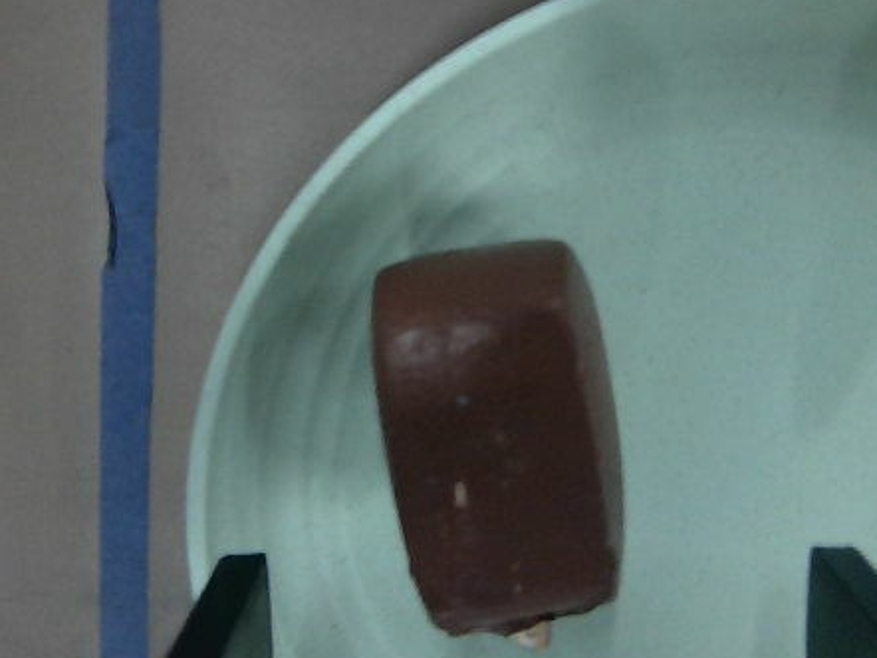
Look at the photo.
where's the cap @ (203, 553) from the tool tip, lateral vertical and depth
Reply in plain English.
No cap in view, so I can't say.

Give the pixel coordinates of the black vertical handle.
I don't see the black vertical handle anywhere in the frame.

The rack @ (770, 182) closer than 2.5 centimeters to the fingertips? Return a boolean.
I can't find the rack in this picture.

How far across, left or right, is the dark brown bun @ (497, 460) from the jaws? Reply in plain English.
0.7 centimeters to the left to line up with the dark brown bun @ (497, 460).

